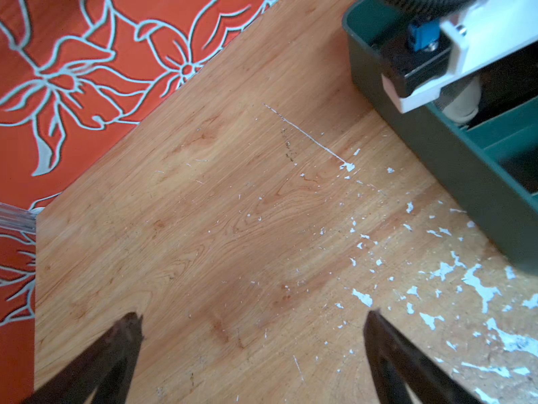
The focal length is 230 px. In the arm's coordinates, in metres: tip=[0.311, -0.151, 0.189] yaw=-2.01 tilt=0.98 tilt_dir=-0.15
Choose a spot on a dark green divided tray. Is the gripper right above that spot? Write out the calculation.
Dark green divided tray: pixel (489, 142)
Going straight down, the gripper lands at: (311, 317)
Error right in the picture ≈ 0.194 m
Error up in the picture ≈ 0.143 m
Picture right, in the arm's axes = (cos(yaw), sin(yaw)) = (cos(-2.01), sin(-2.01)) = (-0.425, -0.905)
Picture up, in the arm's axes = (-sin(yaw), cos(yaw)) = (0.905, -0.425)
Move = error right * picture right + error up * picture up = 0.194 * (-0.425, -0.905) + 0.143 * (0.905, -0.425) = (0.047, -0.236) m
Target = tip + move = (0.311, -0.151) + (0.047, -0.236) = (0.358, -0.387) m
Length of the move = sqrt(0.047^2 + (-0.236)^2) = 0.241 m
Lined up (within 0.02 m)? 0.241 >= 0.02, so no
